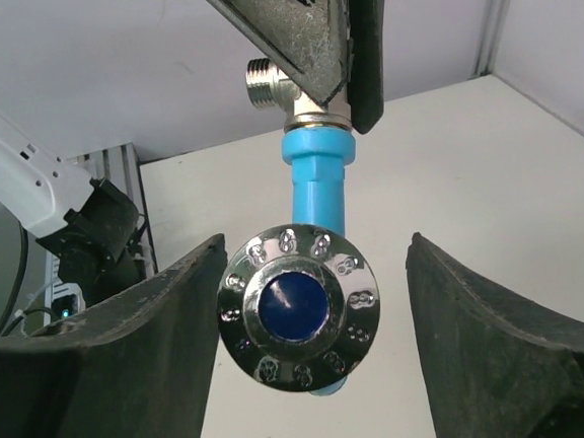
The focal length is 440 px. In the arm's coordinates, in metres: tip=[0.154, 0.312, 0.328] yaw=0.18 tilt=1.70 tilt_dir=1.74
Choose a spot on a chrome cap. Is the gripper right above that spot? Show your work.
Chrome cap: at (298, 304)
Going straight down, the gripper lands at: (318, 244)
Gap right in the image ≈ -0.003 m
Gap up in the image ≈ -0.043 m
Image right, in the arm's axes = (cos(yaw), sin(yaw)) = (cos(0.18), sin(0.18)) = (0.984, 0.179)
Image up, in the arm's axes = (-sin(yaw), cos(yaw)) = (-0.179, 0.984)
Move = gap right × image right + gap up × image up = -0.003 × (0.984, 0.179) + (-0.043) × (-0.179, 0.984) = (0.005, -0.043) m
Target = tip + move = (0.154, 0.312) + (0.005, -0.043) = (0.159, 0.269) m
Distance to move = √(0.005² + (-0.043)²) = 0.043 m
Lined up (within 0.02 m)? 0.043 ≥ 0.02, so no
